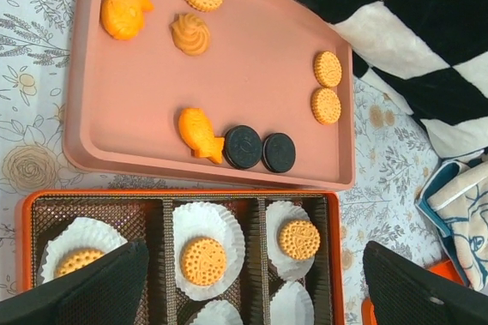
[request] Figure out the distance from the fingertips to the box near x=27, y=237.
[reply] 7.4 inches
